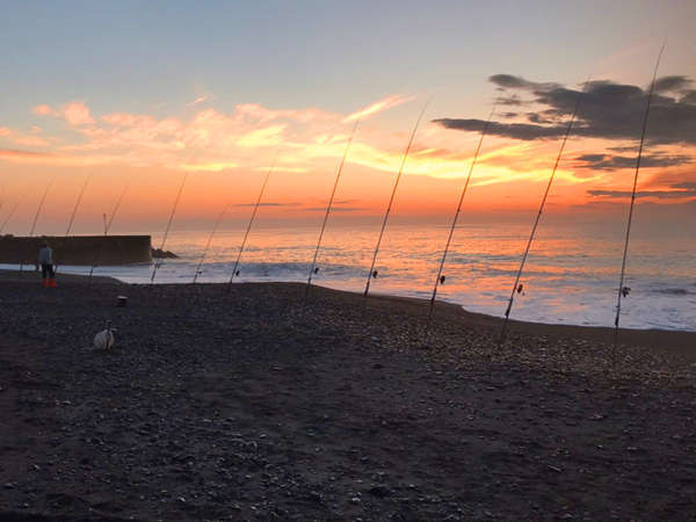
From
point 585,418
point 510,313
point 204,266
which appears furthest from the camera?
point 204,266

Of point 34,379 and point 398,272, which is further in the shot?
point 398,272

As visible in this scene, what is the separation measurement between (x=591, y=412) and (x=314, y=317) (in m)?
6.87

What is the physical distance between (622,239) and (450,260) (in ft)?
98.8

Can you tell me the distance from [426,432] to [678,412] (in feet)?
11.1

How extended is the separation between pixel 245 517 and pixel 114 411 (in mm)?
2599

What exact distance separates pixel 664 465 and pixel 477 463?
179 cm

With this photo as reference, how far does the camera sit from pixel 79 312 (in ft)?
39.2

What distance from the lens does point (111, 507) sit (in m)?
3.62

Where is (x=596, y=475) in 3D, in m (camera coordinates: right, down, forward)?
(2.22, 1.91, 4.58)

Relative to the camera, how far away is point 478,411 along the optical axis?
20.2ft

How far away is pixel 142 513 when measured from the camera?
3.57 m

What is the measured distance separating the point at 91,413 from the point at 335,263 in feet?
111

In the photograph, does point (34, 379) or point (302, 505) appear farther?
point (34, 379)

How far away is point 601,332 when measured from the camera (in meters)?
13.1

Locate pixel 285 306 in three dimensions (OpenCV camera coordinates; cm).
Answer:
(-161, 119, 1335)

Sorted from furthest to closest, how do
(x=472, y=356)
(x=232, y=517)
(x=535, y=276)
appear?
(x=535, y=276) → (x=472, y=356) → (x=232, y=517)

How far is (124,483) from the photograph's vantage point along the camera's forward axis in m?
3.98

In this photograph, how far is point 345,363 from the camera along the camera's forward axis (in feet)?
26.4

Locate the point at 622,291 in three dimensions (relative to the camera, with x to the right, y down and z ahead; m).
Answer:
(5.56, 0.62, 10.41)

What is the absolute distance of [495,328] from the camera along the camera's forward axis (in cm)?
1268

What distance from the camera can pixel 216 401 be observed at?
6039 millimetres

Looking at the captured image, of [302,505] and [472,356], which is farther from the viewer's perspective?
[472,356]
